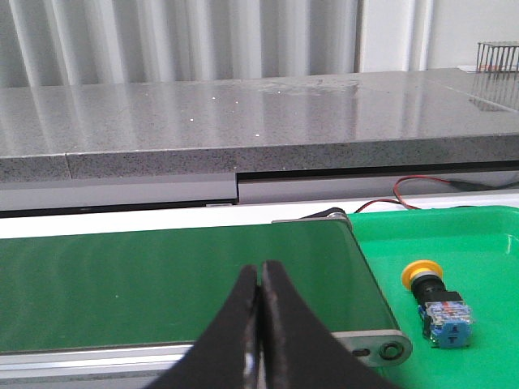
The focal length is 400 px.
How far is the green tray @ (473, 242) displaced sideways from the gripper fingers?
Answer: Right by 9.6 in
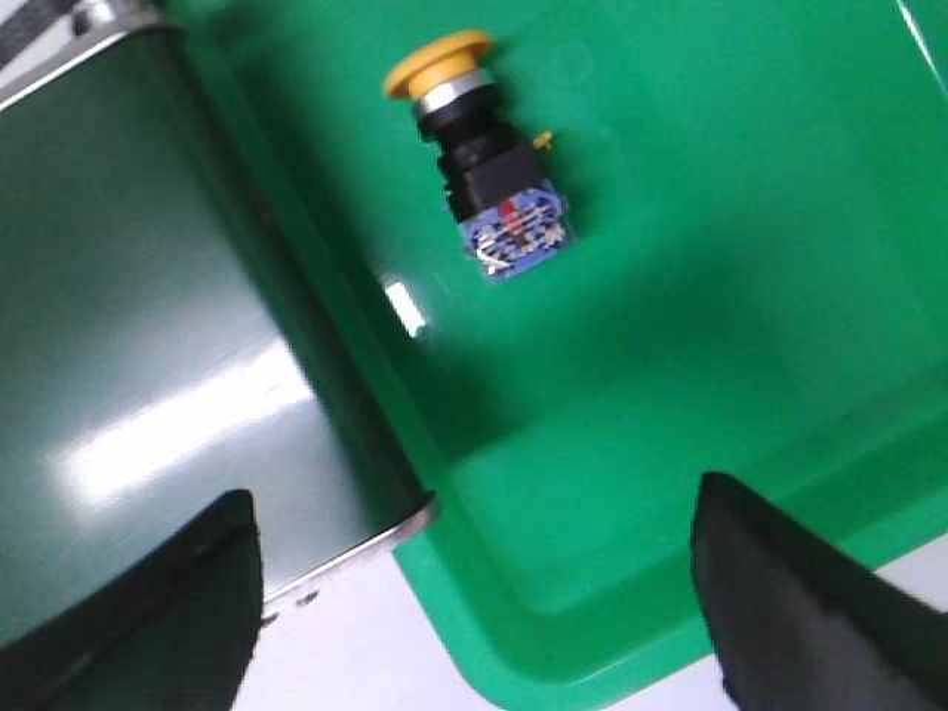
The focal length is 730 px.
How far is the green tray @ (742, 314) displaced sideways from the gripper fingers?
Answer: Right by 3.7 in
